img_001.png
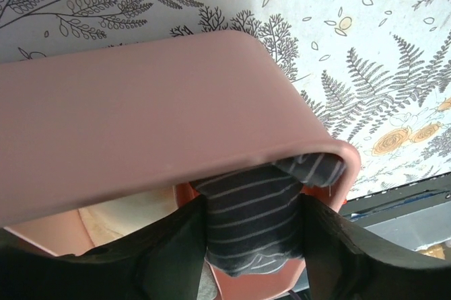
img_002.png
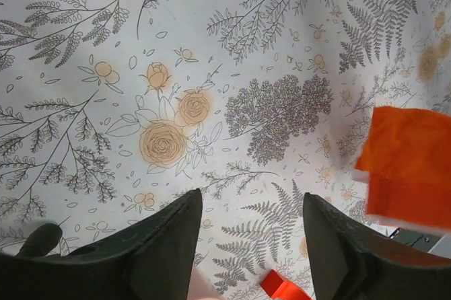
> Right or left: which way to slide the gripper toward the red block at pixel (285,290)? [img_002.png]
right
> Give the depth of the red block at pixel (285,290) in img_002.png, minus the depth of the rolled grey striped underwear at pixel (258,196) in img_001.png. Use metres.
0.257
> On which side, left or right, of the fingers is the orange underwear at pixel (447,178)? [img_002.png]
right
